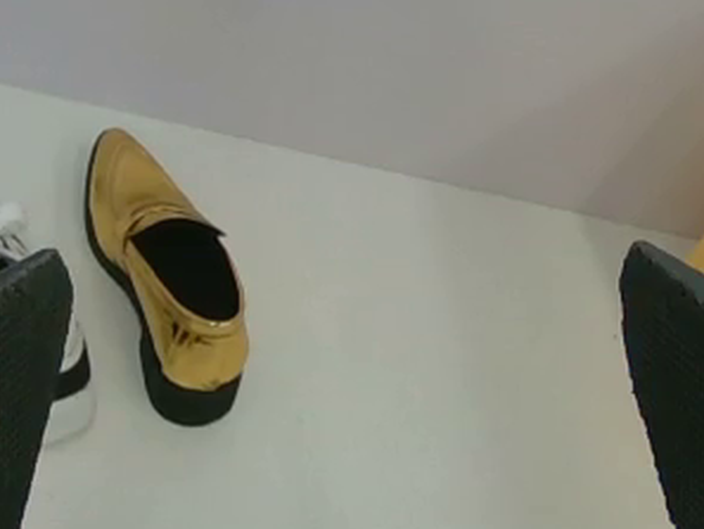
If I'm looking through this camera, how far away is the surface at (657, 276)? A rough figure will do.
13 cm
From this vantage point, how far off is the surface at (302, 271)? A rough figure will do.
87 cm
From where this photo was taken, how far away is the surface at (340, 233)? A rough figure will do.
92 cm
Which one is farther, camera-wise: the surface at (221, 527) or the surface at (183, 20)?
the surface at (183, 20)
Determine the distance from the surface at (302, 271) to the surface at (340, 233). A rough figure will do.
7 cm
Identify whichever of the surface at (572, 67) and the surface at (290, 411) lies farther from the camera.
the surface at (572, 67)
